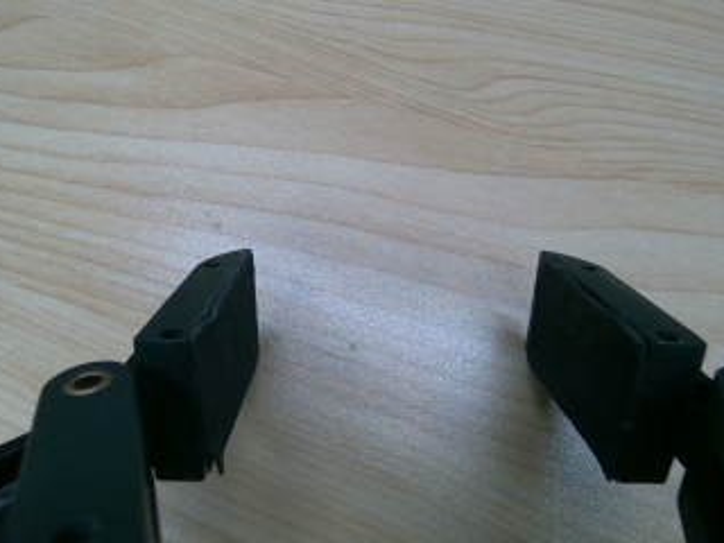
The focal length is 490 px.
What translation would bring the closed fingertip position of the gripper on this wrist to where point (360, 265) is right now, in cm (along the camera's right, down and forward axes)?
(-0.7, -0.8, 0.4)

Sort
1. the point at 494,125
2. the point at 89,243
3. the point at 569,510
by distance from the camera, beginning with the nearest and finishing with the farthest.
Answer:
the point at 569,510 < the point at 89,243 < the point at 494,125

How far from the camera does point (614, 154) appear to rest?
135 millimetres

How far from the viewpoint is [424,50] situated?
155mm

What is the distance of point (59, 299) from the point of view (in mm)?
111

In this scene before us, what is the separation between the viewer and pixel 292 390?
0.102m

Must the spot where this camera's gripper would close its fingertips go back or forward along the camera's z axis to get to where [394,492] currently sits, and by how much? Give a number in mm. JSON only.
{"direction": "back", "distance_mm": 20}

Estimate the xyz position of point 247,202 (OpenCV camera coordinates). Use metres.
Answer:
(-0.029, -0.018, 0.125)

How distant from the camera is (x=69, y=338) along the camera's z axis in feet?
0.349

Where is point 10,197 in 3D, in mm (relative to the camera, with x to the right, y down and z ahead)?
(-91, -19, 125)

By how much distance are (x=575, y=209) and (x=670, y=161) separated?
0.110 feet

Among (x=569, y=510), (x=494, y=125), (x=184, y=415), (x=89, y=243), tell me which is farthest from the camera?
(x=494, y=125)

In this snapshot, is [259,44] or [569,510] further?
[259,44]

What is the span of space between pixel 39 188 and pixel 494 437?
127 mm

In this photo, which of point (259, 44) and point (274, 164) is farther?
point (259, 44)

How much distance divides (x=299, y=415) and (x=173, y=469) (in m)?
0.033

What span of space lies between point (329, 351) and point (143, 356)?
0.048 meters

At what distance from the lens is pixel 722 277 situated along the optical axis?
0.384 feet

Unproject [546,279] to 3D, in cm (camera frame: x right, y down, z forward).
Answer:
(3.2, 0.1, 8.6)

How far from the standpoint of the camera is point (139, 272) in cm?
11.5

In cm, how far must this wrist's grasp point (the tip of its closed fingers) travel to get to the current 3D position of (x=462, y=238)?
2.4

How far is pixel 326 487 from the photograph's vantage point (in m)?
0.093

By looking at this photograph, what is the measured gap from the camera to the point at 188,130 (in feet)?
0.450

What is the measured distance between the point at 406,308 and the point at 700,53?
0.436 ft

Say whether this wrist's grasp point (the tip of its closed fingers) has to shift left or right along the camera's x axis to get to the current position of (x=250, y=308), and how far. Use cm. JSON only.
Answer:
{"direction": "left", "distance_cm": 2.7}

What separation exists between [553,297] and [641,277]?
47mm
